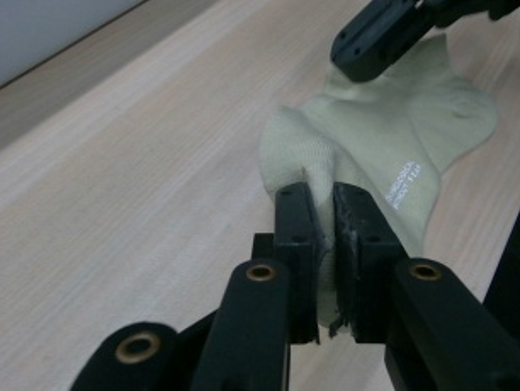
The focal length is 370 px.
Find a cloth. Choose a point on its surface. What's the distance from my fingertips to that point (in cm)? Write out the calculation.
Where the fingertips would meet: pixel (322, 211), depth ~ 11.4 cm
Cloth: pixel (376, 136), depth ~ 17.5 cm
Forward = object depth - fingertip depth = 17.5 - 11.4 = 6.1 cm
Right of the fingertips ~ 3.1 cm
Down from the fingertips ~ -3.1 cm
Distance = sqrt(forward**2 + right**2 + down**2) = sqrt(6.1**2 + 3.1**2 + (-3.1)**2) = 7.5 cm
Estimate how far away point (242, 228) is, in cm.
16.4
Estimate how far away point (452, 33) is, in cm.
24.8
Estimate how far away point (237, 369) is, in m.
0.047
